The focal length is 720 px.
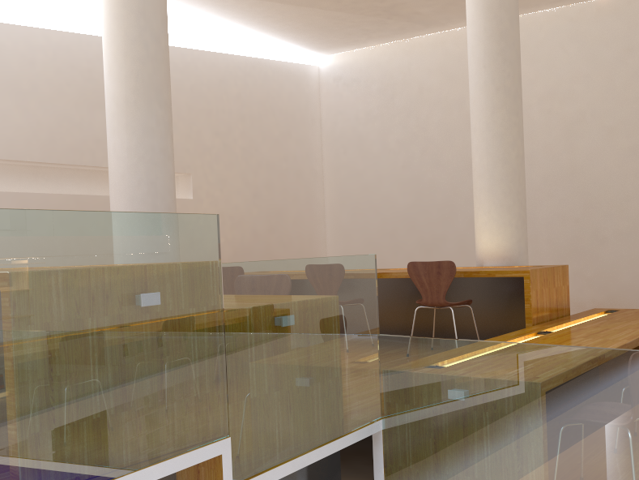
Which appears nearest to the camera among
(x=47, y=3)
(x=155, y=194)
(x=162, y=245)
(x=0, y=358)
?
(x=0, y=358)

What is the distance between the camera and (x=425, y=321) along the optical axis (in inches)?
245

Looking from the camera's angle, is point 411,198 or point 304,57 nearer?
point 411,198

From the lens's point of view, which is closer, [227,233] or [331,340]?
[331,340]

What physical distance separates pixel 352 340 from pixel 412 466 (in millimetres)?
644

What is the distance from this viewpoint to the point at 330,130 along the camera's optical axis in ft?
29.7

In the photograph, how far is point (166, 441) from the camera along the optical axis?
221 cm

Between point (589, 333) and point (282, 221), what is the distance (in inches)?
185

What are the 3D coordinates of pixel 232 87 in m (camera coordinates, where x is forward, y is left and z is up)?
(7.91, 0.95, 1.67)

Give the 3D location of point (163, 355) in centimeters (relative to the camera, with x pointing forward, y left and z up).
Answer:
(221, 49, -36)

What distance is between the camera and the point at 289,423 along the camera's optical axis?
2.74 metres

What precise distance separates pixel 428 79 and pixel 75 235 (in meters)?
6.78

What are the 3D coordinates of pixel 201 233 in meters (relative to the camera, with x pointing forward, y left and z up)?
(2.38, 0.39, 0.02)

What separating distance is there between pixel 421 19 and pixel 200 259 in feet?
19.5

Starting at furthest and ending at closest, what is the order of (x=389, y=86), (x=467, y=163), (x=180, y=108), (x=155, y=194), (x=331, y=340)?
(x=389, y=86) → (x=467, y=163) → (x=180, y=108) → (x=155, y=194) → (x=331, y=340)

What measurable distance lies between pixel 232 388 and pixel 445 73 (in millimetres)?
6314

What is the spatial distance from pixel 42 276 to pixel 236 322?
0.80 metres

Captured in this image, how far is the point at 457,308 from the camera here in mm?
6031

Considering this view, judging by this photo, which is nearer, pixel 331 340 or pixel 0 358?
pixel 0 358

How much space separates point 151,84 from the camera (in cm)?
461

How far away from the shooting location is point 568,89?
7244 mm

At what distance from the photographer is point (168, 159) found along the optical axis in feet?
15.4

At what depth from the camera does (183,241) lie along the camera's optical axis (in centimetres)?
231
